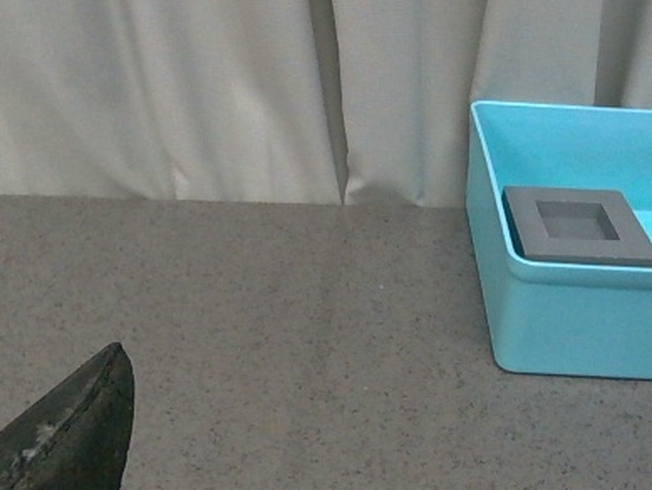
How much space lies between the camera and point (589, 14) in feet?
1.780

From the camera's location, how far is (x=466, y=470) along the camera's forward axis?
1.307 ft

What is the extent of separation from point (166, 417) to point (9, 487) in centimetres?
37.7

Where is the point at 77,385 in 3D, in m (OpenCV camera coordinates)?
(-0.032, 0.018, 0.086)

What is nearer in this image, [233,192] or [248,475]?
[248,475]

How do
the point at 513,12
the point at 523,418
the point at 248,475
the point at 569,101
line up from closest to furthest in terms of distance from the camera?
the point at 248,475 < the point at 523,418 < the point at 513,12 < the point at 569,101

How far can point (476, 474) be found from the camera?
1.300ft

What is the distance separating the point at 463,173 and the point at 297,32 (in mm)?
206

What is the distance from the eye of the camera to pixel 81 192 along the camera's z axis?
64.6 cm

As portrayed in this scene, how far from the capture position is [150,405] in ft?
1.439

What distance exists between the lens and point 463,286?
54.2 cm

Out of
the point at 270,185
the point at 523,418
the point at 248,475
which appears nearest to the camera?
the point at 248,475

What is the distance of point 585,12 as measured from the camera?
54.2 cm

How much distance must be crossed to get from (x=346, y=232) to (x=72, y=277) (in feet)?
0.768

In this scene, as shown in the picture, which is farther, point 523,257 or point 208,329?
point 208,329

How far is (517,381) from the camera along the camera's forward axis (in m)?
0.457

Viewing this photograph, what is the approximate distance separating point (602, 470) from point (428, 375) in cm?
12.4

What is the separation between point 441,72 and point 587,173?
0.557ft

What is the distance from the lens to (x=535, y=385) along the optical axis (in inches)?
17.88

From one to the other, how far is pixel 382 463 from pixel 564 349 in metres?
0.144

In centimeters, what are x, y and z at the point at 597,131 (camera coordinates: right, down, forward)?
(24.6, -10.2, 59.7)

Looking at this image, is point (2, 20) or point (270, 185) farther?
point (270, 185)

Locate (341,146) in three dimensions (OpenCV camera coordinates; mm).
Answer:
(14, -90, 615)
